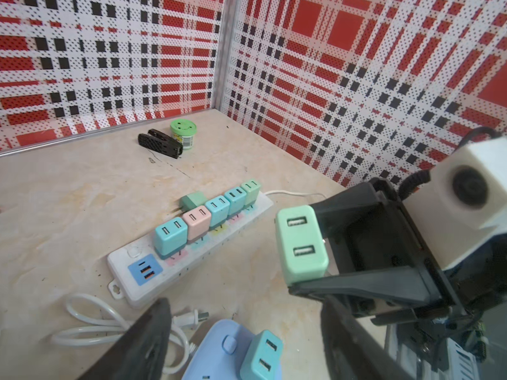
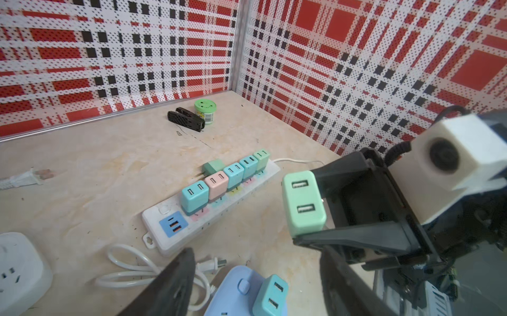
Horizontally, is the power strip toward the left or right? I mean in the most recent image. Left.
